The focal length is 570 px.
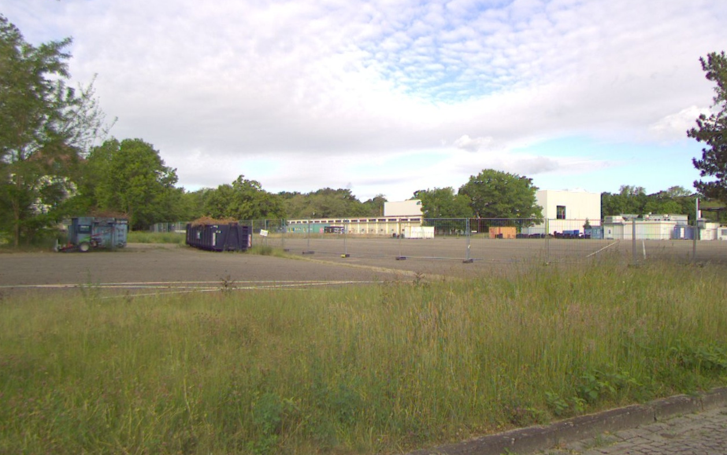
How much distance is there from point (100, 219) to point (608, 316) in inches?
1155

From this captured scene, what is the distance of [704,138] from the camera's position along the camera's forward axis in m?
29.1

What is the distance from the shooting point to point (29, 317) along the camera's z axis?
256 inches

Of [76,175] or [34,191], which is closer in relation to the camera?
[34,191]

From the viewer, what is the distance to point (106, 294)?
9117 millimetres

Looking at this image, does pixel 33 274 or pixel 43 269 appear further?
pixel 43 269

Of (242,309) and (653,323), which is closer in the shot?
(653,323)

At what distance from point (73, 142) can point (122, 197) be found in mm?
45773

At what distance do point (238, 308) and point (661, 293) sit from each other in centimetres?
554

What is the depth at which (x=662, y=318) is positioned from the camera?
6990mm

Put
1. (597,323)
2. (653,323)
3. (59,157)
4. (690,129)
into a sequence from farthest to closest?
(690,129)
(59,157)
(653,323)
(597,323)

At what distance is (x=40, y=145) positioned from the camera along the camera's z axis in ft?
82.7

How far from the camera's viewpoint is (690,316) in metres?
6.68

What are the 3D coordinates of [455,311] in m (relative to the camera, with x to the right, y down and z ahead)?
(1.00, 0.88, 6.24)

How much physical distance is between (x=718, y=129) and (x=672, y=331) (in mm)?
21354

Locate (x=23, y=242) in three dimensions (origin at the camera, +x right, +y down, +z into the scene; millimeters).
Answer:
(-16215, 673, 27164)

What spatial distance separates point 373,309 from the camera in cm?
778

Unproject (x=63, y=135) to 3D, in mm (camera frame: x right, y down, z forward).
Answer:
(-13702, -4045, 25947)

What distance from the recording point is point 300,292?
354 inches

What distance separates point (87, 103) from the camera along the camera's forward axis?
2923 centimetres

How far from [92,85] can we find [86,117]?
2.25 metres

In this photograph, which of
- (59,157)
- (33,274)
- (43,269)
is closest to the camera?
(33,274)

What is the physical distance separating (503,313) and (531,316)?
872 millimetres
